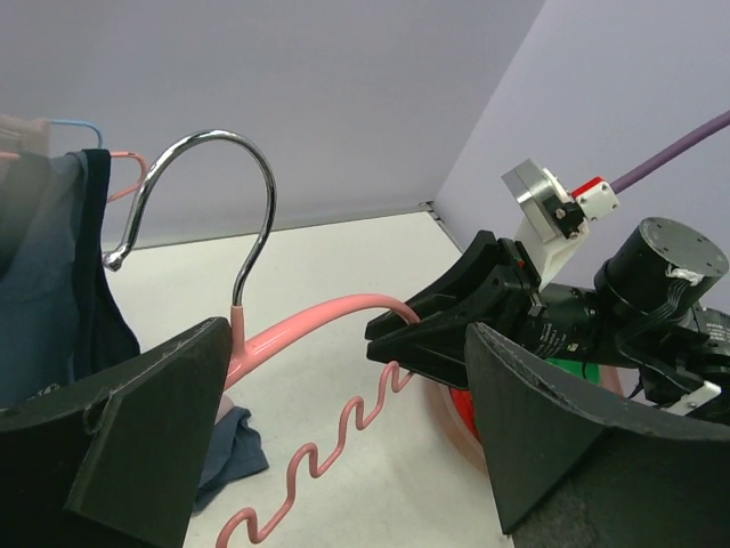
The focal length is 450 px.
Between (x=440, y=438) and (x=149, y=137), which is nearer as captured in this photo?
(x=149, y=137)

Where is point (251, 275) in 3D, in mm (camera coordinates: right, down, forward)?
(-197, -6, 798)

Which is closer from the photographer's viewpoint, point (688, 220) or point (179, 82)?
point (179, 82)

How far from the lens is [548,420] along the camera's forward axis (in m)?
0.082

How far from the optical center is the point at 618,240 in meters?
0.790

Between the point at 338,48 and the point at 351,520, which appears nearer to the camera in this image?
the point at 351,520

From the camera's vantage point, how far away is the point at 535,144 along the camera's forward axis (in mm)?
888

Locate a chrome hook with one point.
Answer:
(217, 136)

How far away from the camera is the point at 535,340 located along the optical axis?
0.313m

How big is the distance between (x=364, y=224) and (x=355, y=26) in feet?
1.366

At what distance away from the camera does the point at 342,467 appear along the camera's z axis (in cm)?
62.5

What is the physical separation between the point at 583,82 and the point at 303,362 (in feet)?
2.264

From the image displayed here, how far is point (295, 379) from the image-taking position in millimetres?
692

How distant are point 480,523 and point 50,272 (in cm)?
61.5

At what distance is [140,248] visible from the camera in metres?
0.760

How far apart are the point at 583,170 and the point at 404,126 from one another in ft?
1.137

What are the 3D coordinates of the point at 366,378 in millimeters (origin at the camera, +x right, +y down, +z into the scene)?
(7, 162, 735)

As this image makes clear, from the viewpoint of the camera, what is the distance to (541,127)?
87.3cm
